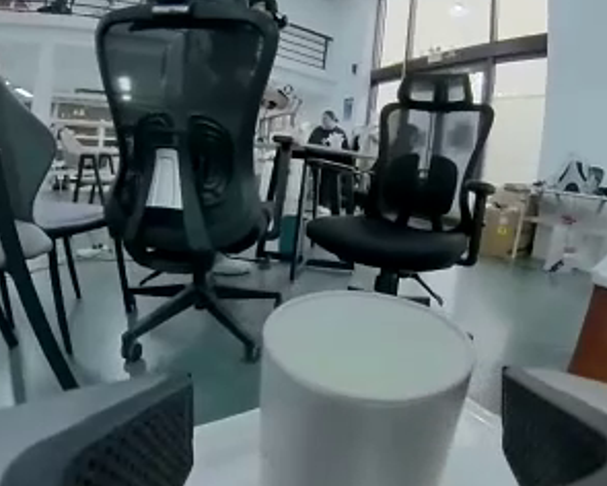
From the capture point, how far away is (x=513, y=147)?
125.39 inches

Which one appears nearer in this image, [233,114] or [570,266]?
[233,114]

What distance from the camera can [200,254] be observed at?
0.844 meters

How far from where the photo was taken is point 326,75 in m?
5.658

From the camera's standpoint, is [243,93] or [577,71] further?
[577,71]

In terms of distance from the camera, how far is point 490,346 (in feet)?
3.614

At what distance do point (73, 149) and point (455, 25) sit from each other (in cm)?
490.9

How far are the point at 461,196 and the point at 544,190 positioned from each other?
2143mm

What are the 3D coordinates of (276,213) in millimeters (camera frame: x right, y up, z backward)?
(-97, 106, -1118)

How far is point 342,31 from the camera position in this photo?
530.9 cm

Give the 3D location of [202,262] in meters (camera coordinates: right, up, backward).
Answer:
(-0.293, -0.058, -0.902)

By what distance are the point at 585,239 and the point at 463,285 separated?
5.491 ft

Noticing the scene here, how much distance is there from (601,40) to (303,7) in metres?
5.182

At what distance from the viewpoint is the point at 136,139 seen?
81.5cm

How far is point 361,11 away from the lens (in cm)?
492.1

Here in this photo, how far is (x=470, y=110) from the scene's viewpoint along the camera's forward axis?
112.7cm

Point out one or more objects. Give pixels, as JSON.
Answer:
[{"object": "cup", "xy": [359, 419]}]

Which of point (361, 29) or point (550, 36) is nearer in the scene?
point (550, 36)
